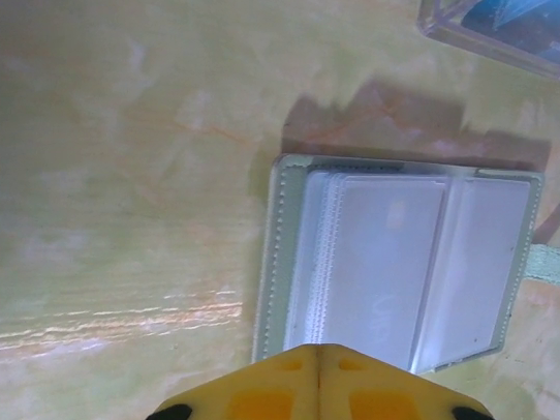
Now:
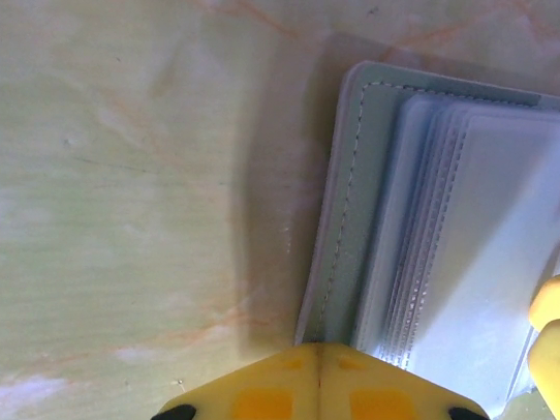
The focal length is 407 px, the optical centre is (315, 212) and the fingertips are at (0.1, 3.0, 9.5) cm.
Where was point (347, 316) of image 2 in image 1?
[282, 304]
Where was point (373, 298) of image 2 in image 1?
[299, 293]
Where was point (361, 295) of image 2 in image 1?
[291, 291]
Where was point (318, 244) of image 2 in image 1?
[261, 258]
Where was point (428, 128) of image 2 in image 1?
[323, 189]
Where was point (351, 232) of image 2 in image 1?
[282, 251]
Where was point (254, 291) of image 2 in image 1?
[222, 288]
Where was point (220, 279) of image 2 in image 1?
[201, 280]
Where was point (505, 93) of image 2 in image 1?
[378, 163]
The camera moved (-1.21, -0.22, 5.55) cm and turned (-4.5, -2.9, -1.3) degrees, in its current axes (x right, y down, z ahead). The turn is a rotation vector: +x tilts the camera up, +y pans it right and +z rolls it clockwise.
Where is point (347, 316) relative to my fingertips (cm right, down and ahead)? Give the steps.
Match in image 1: (282, 304)
Lens distortion: small
With the camera's turn undone = (282, 304) rotated by (4.5, 2.9, 1.3) degrees = (301, 270)
Disparity in x = 301 - 347 = -46 px
Pixels from centre = 301 - 315 = -14 px
Depth = (focal length × move right - pixels from centre × move ahead) / disparity = (407 × (-1.21) - (-14) × 5.55) / (-46) = (-492.47 - (-77.7)) / (-46) = -414.77 / (-46) = 9.0 cm
Right of the camera = (x - centre x) × depth / focal length = (347 - 315) × 9.0 / 407 = 0.7 cm
Down from the camera = (y - centre y) × depth / focal length = (316 - 212) × 9.0 / 407 = 2.3 cm
Offset = (right, down, depth) - fingertips = (0.7, 2.3, 9.0) - (0.1, 3.0, 9.5) = (0.6, -0.7, -0.5) cm
Between the fingers? yes
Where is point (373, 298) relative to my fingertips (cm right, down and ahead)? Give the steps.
Match in image 1: (299, 293)
Lens distortion: small
With the camera's turn undone = (299, 293) rotated by (4.5, 2.9, 1.3) degrees = (318, 260)
Disparity in x = 318 - 373 = -55 px
Pixels from centre = 318 - 315 = 3 px
Depth = (focal length × move right - pixels from centre × move ahead) / disparity = (407 × (-1.21) - 3 × 5.55) / (-55) = (-492.47 - 16.65) / (-55) = -509.12 / (-55) = 9.3 cm
Right of the camera = (x - centre x) × depth / focal length = (373 - 315) × 9.3 / 407 = 1.3 cm
Down from the camera = (y - centre y) × depth / focal length = (298 - 212) × 9.3 / 407 = 2.0 cm
Offset = (right, down, depth) - fingertips = (1.3, 2.0, 9.3) - (0.1, 3.0, 9.5) = (1.2, -1.0, -0.2) cm
Between the fingers? maybe
